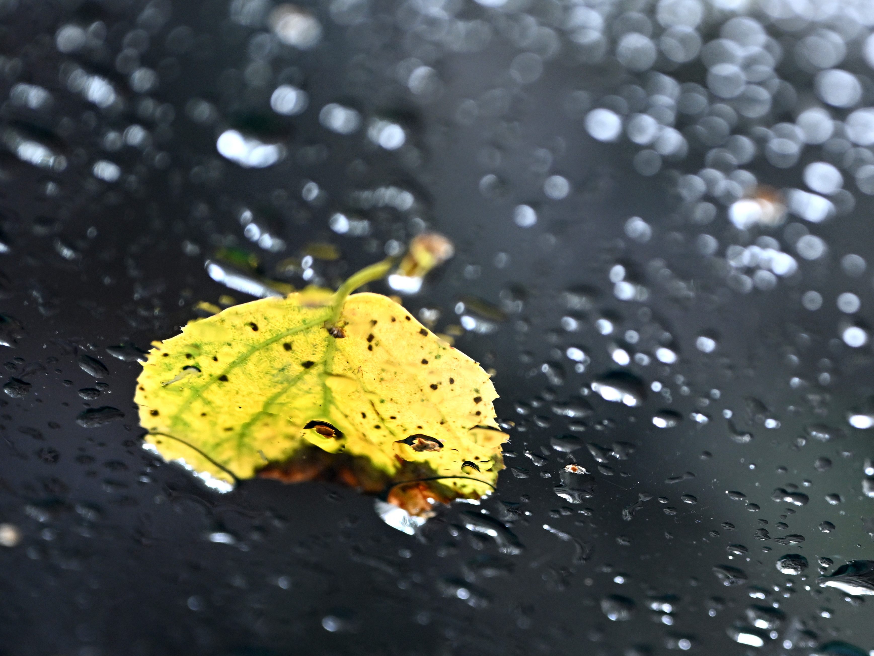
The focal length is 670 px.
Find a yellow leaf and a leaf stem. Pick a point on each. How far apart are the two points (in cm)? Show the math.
Yellow leaf: at (323, 399), depth ≈ 7.0 cm
Leaf stem: at (359, 282), depth ≈ 5.8 cm
Difference in the image plane ≈ 1.2 cm
Depth difference = 7.0 - 5.8 = 1.2 cm
Distance = sqrt(difference in the image plane^2 + depth difference^2) = sqrt(1.2^2 + 1.2^2) = 1.7 cm
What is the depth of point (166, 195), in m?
0.05
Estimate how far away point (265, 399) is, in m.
0.07
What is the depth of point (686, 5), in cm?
4.9
